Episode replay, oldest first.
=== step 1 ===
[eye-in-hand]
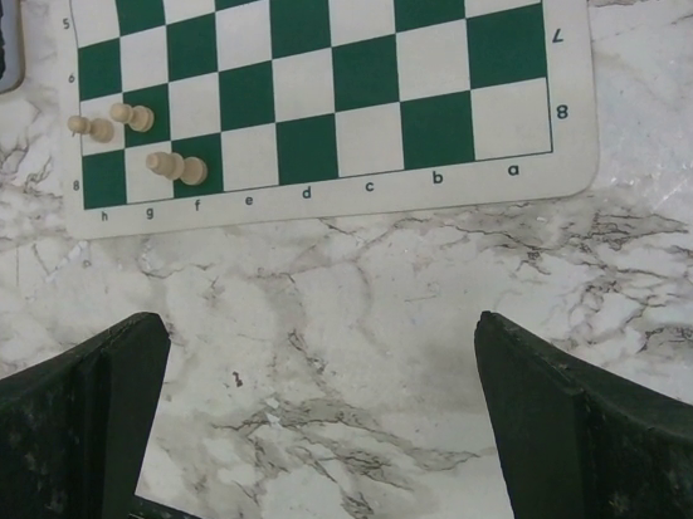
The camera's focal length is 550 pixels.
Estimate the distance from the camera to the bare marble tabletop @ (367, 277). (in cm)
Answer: Its depth is about 29.9 cm.
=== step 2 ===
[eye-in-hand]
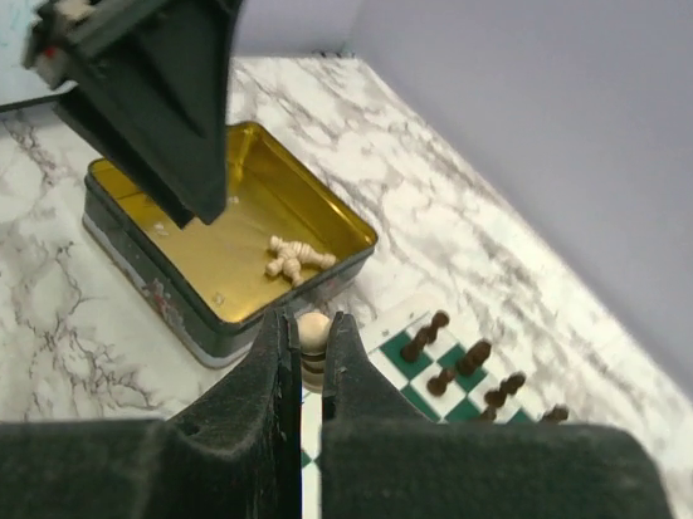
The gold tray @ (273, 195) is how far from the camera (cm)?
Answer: The camera is 51.8 cm from the gold tray @ (273, 195).
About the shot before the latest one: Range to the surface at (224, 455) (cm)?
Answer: 33.3 cm or so.
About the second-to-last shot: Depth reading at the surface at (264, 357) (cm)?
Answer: Somewhere near 32.2 cm.
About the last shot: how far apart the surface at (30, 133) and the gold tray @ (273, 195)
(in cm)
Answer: Straight line: 21.4 cm.
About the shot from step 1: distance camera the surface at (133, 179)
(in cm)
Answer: Roughly 35.2 cm from the viewpoint.
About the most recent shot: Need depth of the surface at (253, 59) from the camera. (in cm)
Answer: The camera is 68.0 cm from the surface at (253, 59).
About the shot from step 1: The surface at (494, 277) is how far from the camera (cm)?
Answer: 27.6 cm or so.
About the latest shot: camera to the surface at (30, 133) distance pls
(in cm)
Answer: 45.7 cm or so.
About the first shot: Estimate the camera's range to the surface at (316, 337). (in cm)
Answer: Estimated at 31.1 cm.
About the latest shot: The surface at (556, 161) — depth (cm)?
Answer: I'd say 63.1 cm.
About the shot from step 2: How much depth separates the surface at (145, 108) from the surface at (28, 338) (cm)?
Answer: 13.5 cm, approximately.
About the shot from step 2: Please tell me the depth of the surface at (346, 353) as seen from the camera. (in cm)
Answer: Maybe 10.8 cm.
